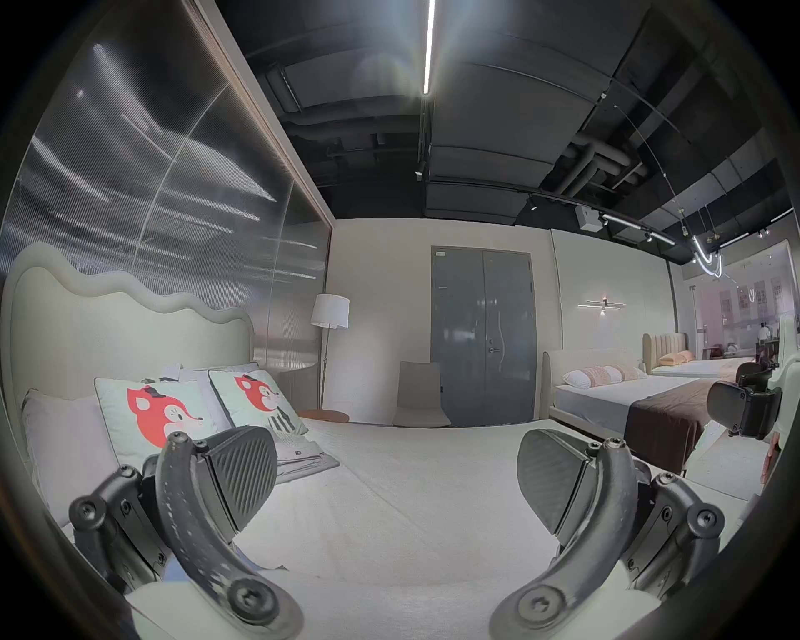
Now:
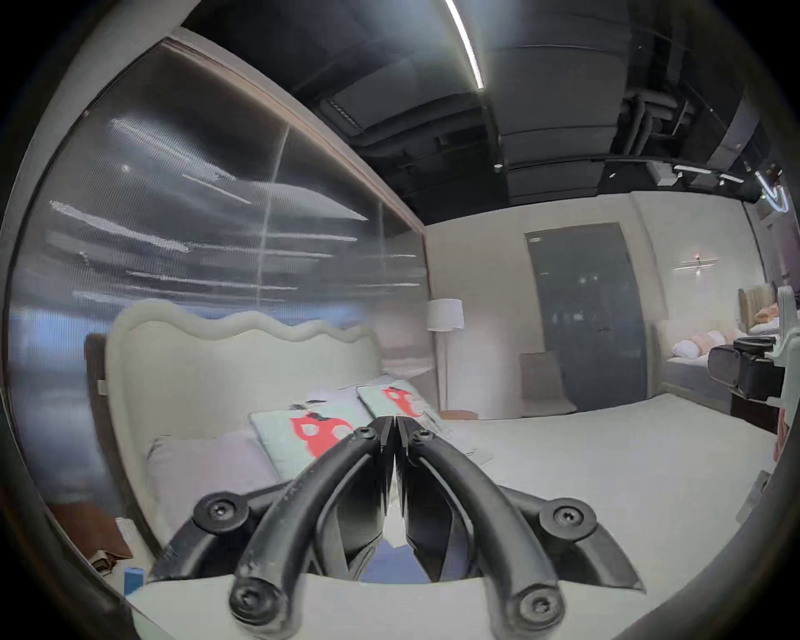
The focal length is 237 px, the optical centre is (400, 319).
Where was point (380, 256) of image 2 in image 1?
[279, 240]
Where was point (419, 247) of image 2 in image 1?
[324, 240]
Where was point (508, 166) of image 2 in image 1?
[430, 176]
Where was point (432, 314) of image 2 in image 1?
[318, 308]
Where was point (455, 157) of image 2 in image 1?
[386, 159]
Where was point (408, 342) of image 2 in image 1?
[292, 334]
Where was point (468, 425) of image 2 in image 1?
[328, 427]
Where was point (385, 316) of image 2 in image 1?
[266, 302]
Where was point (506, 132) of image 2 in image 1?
[438, 143]
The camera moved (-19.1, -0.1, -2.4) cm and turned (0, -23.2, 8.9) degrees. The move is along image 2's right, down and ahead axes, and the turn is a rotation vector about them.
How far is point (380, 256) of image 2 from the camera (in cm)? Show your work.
Match in image 1: (279, 240)
Lens distortion: too large to triangulate
Estimated depth ≈ 204.7 cm
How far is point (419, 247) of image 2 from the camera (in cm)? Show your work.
Match in image 1: (324, 240)
Lens distortion: small
With the camera's turn undone = (324, 240) rotated by (0, 23.2, -8.9) degrees = (411, 249)
Parallax in x = 411 − 419 = -8 px, too small to triangulate
Estimated depth ≈ 307.6 cm
